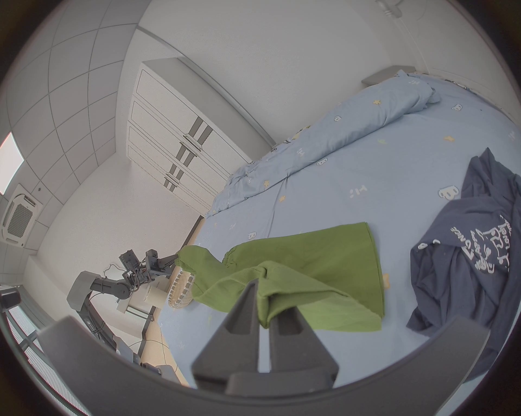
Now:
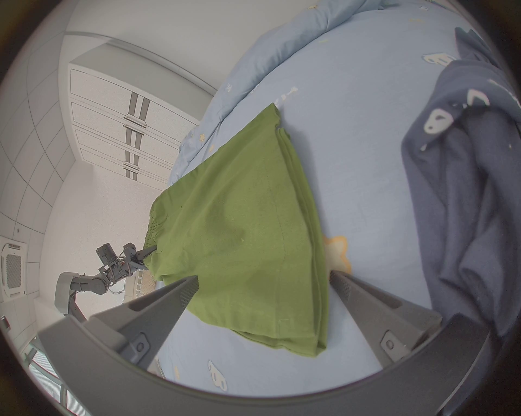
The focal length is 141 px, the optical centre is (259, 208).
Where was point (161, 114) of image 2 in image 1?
[218, 145]
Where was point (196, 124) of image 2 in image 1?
[248, 162]
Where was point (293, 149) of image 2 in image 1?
[370, 236]
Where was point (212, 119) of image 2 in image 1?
[280, 172]
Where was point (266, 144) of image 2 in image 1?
[357, 230]
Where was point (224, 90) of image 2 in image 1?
[296, 153]
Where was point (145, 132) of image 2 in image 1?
[198, 154]
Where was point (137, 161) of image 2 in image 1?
[181, 176]
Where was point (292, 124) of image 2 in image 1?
[365, 218]
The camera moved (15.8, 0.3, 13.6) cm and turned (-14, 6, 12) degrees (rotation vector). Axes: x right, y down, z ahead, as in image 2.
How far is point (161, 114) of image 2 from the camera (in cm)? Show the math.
Same point in image 1: (218, 145)
Lens distortion: too large to triangulate
Depth by eye ≈ 86.7 cm
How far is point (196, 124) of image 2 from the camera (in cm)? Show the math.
Same point in image 1: (248, 162)
Lens distortion: too large to triangulate
Depth by eye ≈ 99.8 cm
